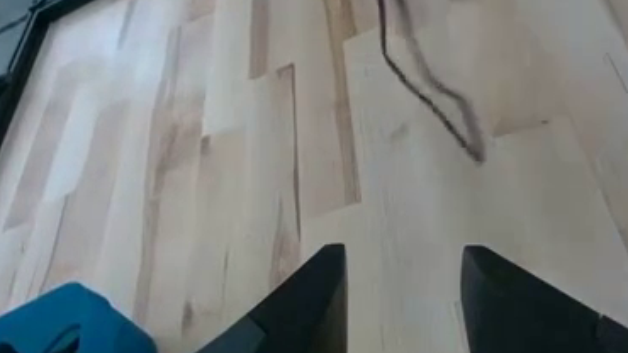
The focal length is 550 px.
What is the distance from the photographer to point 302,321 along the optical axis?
0.073 meters

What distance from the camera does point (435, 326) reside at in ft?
0.907

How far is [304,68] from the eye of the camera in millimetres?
441

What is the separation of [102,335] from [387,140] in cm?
20.5

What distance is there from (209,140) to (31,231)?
0.186 m

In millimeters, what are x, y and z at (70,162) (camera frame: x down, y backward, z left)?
(-13, -528, 225)

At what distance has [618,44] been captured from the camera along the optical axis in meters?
0.312

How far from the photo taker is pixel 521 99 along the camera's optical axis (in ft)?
1.065

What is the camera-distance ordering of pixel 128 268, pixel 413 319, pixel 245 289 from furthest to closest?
1. pixel 128 268
2. pixel 245 289
3. pixel 413 319

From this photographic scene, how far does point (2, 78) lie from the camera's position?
65.3cm

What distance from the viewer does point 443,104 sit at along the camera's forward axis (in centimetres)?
35.3

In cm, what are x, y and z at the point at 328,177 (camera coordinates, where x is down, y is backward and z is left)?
(0.1, -36.6, -1.0)

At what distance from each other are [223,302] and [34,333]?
11.5 cm

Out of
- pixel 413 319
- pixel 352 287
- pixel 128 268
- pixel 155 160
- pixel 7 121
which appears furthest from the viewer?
pixel 7 121

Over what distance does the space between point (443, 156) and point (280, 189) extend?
116 millimetres

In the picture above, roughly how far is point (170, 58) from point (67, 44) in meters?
0.204

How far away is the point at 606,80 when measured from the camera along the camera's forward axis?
0.996 ft

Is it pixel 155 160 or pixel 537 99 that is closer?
pixel 537 99

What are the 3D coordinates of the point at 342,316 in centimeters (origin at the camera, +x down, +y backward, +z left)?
(2.3, -8.9, -0.5)

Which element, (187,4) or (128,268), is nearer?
(128,268)

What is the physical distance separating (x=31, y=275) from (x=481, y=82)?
38.2 cm

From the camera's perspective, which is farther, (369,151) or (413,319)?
(369,151)

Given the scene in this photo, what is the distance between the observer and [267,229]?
367mm
